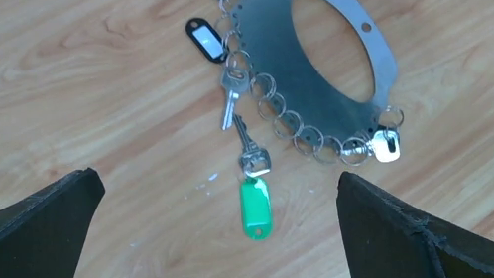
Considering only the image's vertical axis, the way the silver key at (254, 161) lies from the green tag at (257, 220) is up.
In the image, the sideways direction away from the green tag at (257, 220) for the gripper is left.
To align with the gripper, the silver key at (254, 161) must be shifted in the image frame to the left.
